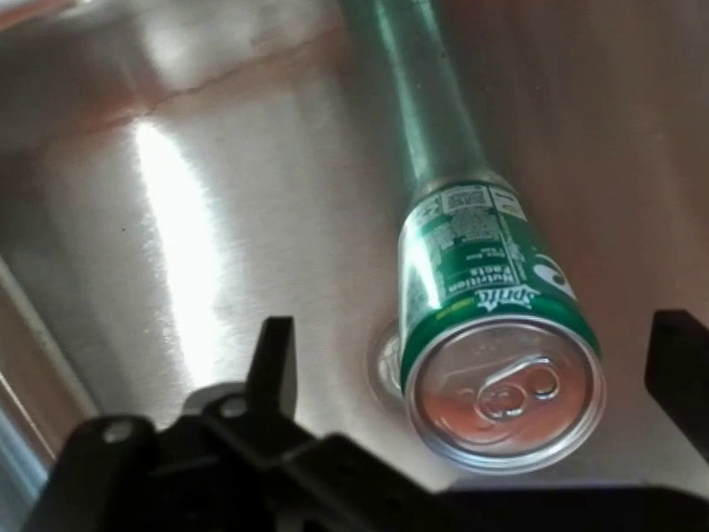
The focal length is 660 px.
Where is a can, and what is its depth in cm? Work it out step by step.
Pixel: (504, 382)
Edges: (401, 341), (580, 310)
Size in the image = sqrt((580 - 401)^2 + (341 - 310)^2) = 182 px
Actual size ≈ 4.7 cm
Depth = focal length * actual size / size in the image = 660 * 4.7 / 182 = 17.0 cm
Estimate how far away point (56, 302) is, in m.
0.272
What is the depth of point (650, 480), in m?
0.298
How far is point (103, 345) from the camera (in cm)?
28.2
